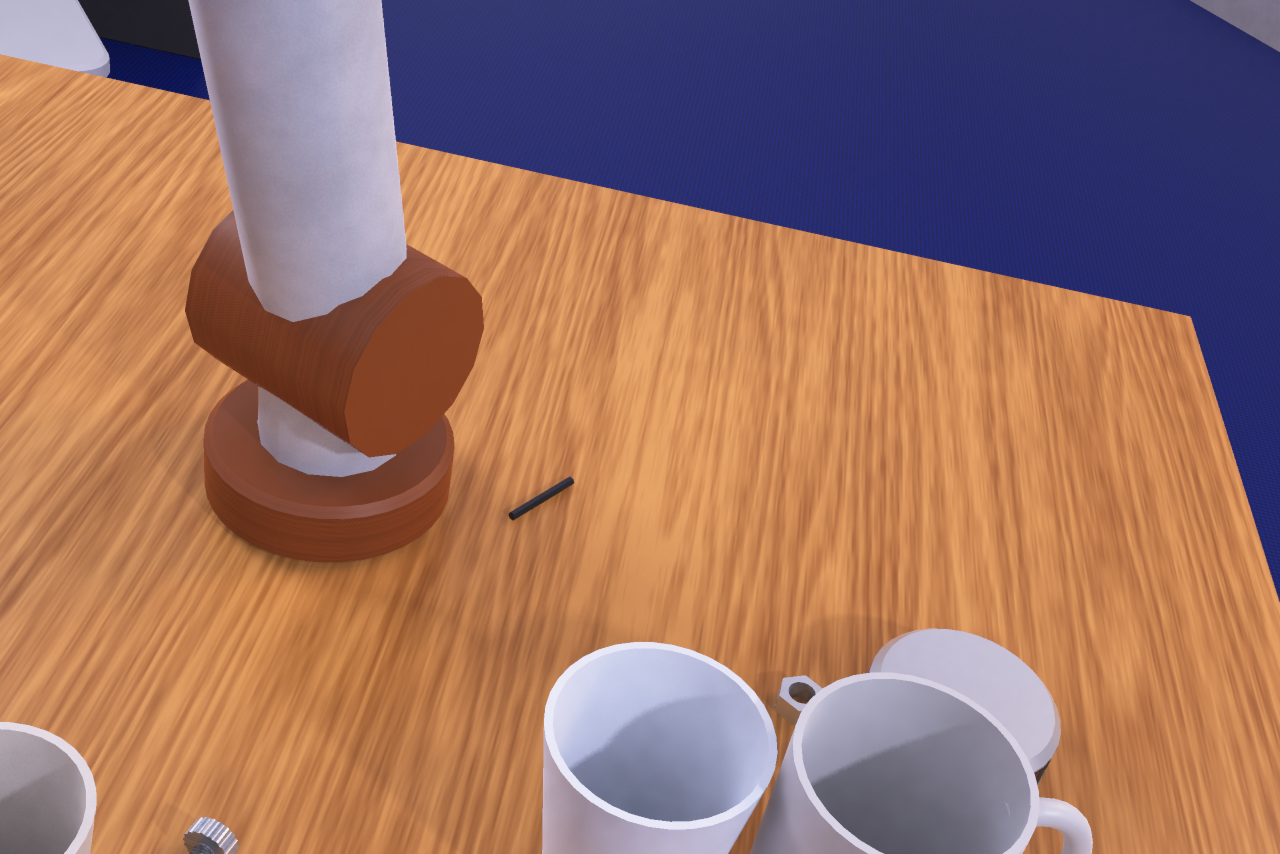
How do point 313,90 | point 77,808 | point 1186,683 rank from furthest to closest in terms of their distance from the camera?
point 1186,683
point 313,90
point 77,808

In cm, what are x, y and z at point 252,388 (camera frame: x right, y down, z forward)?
(-18.9, -1.9, 70.6)

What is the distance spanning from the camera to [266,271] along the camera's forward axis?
594 mm

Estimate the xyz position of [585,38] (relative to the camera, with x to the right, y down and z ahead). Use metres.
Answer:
(-0.123, -0.875, 3.264)

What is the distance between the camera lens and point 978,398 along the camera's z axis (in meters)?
0.870

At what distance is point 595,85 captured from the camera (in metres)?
3.083

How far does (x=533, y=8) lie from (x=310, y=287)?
2902mm

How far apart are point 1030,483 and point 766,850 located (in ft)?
1.225

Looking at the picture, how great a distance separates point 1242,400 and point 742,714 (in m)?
2.262

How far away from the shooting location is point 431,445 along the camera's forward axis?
695 mm

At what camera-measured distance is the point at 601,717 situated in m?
0.536

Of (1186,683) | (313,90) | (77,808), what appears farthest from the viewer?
(1186,683)

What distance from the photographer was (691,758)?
1.786 ft

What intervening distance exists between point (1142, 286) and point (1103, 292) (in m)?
0.101

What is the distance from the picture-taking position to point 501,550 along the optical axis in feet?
2.289

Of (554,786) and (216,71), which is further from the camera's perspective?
(216,71)

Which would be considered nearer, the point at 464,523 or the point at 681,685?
the point at 681,685

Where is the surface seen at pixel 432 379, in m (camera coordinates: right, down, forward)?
(-0.093, -0.021, 0.650)

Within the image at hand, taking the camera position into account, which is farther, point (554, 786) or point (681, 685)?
point (681, 685)

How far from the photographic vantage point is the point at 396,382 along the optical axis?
0.626 metres

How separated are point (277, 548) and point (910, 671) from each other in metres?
0.290

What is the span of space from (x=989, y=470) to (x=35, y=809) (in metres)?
0.526

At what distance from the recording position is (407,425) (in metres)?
0.651
